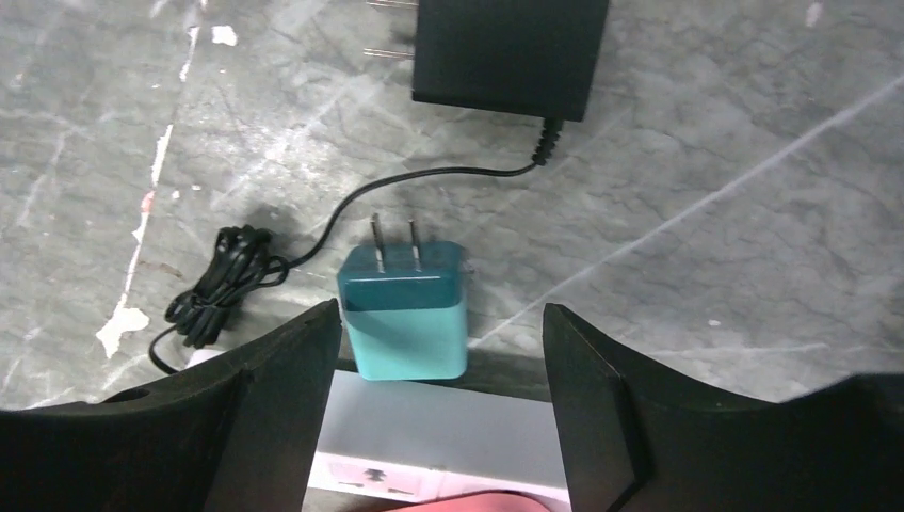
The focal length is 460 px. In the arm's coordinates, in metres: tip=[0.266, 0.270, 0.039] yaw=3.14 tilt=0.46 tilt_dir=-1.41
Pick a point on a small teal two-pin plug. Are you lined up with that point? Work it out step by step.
Small teal two-pin plug: pixel (403, 314)
Where the gripper would land: (443, 307)
Offset right in the picture ≈ -0.013 m
Offset up in the picture ≈ -0.002 m
Picture right, in the arm's axes = (cos(yaw), sin(yaw)) = (cos(3.14), sin(3.14)) = (-1.000, 0.002)
Picture up, in the arm's axes = (-sin(yaw), cos(yaw)) = (-0.002, -1.000)
Move = offset right × picture right + offset up × picture up = -0.013 × (-1.000, 0.002) + (-0.002) × (-0.002, -1.000) = (0.013, 0.002) m
Goal = tip + move = (0.266, 0.270) + (0.013, 0.002) = (0.279, 0.272) m
Distance to move = √(0.013² + 0.002²) = 0.013 m
Lined up (within 0.02 m)? 0.013 < 0.02, so yes
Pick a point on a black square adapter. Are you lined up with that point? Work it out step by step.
Black square adapter: pixel (511, 54)
Where the gripper would land: (443, 307)
Offset right in the picture ≈ 0.019 m
Offset up in the picture ≈ 0.076 m
Picture right, in the arm's axes = (cos(yaw), sin(yaw)) = (cos(3.14), sin(3.14)) = (-1.000, 0.002)
Picture up, in the arm's axes = (-sin(yaw), cos(yaw)) = (-0.002, -1.000)
Move = offset right × picture right + offset up × picture up = 0.019 × (-1.000, 0.002) + 0.076 × (-0.002, -1.000) = (-0.019, -0.076) m
Goal = tip + move = (0.266, 0.270) + (-0.019, -0.076) = (0.247, 0.194) m
Distance to move = √((-0.019)² + (-0.076)²) = 0.078 m
Lined up (within 0.02 m)? 0.078 ≥ 0.02, so no
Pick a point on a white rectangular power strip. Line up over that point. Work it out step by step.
White rectangular power strip: pixel (426, 437)
Where the gripper would land: (443, 307)
Offset right in the picture ≈ -0.006 m
Offset up in the picture ≈ -0.048 m
Picture right, in the arm's axes = (cos(yaw), sin(yaw)) = (cos(3.14), sin(3.14)) = (-1.000, 0.002)
Picture up, in the arm's axes = (-sin(yaw), cos(yaw)) = (-0.002, -1.000)
Move = offset right × picture right + offset up × picture up = -0.006 × (-1.000, 0.002) + (-0.048) × (-0.002, -1.000) = (0.006, 0.048) m
Goal = tip + move = (0.266, 0.270) + (0.006, 0.048) = (0.272, 0.318) m
Distance to move = √(0.006² + 0.048²) = 0.048 m
Lined up to begin with (within 0.02 m)? 0.048 ≥ 0.02, so no
